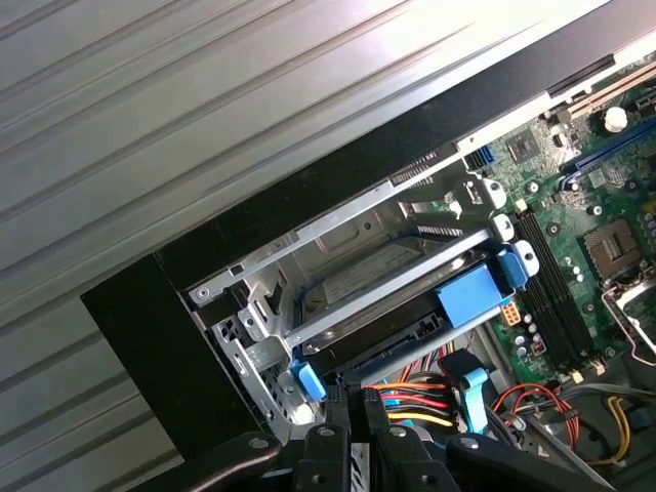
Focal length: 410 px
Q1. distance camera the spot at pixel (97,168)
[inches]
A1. 12.7 inches

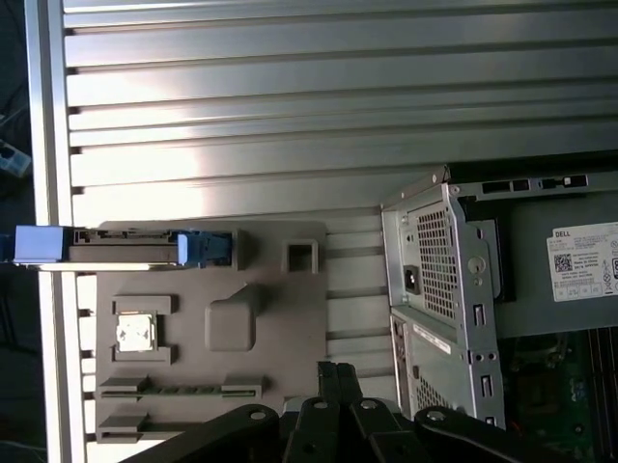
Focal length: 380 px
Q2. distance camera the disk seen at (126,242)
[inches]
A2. 8.6 inches

